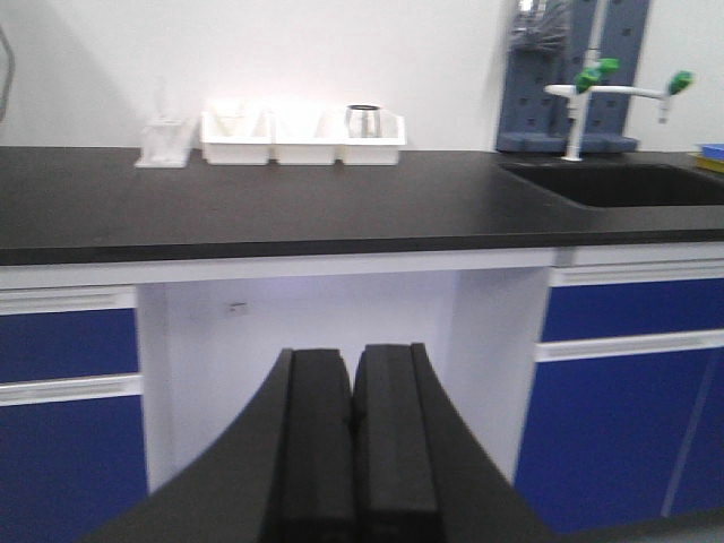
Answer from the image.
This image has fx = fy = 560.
Distance of the spot at pixel 206,163 from the lens? (Unit: feet) Just the number.
4.2
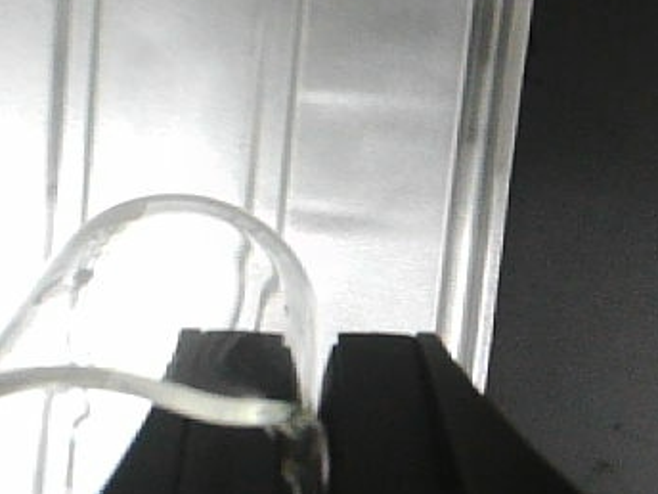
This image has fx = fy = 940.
Distance of the spot at pixel 240,240 from the lens? (Unit: feet) Just the number.
0.7
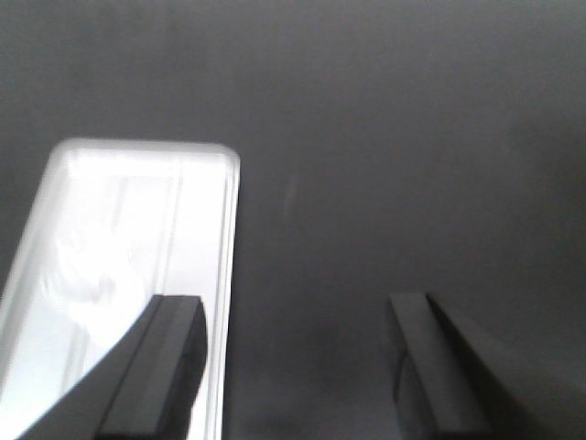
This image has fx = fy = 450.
Distance of the spot at pixel 295,130 from the lens? (Unit: feet) Just the number.
1.3
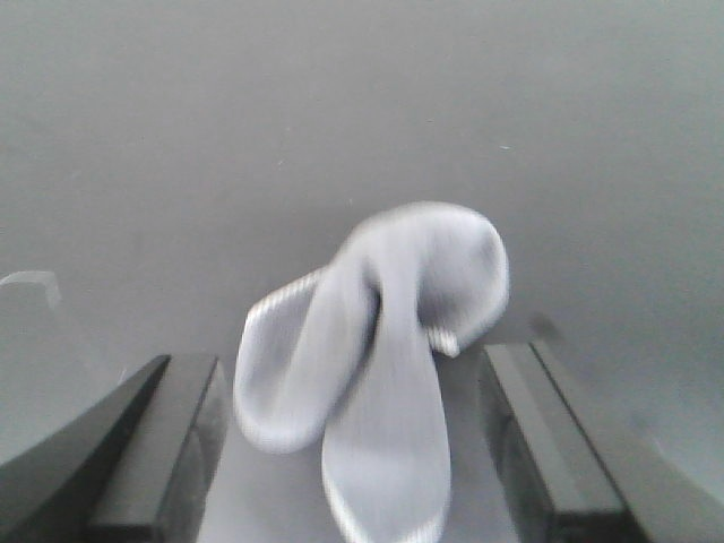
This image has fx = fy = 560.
Distance of the spot at pixel 674,226 from the lens? (Unit: feet) Just the number.
1.1
